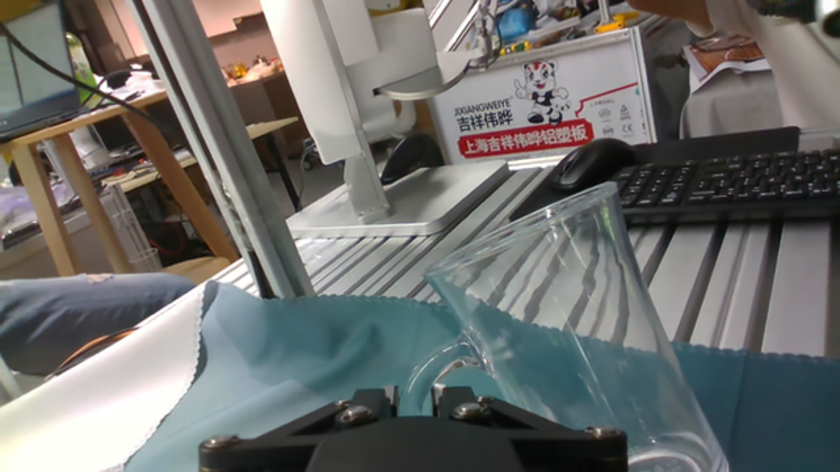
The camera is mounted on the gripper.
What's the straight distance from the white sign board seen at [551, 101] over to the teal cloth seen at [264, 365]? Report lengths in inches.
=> 85.0
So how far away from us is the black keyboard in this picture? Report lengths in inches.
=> 18.8
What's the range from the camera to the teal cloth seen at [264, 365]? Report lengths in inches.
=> 19.0
